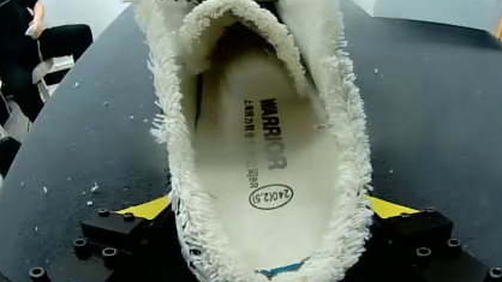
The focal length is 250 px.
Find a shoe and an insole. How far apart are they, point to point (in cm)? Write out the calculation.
Shoe: pixel (261, 125), depth ≈ 12.3 cm
Insole: pixel (266, 154), depth ≈ 11.1 cm
Gap in the image plane ≈ 1.2 cm
Depth gap = 12.3 − 11.1 = 1.2 cm
Total distance = √(gap in the image plane² + depth gap²) = √(1.2² + 1.2²) = 1.7 cm
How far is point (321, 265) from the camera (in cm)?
6.8
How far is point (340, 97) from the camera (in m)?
0.091
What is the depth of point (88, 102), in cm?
17.7
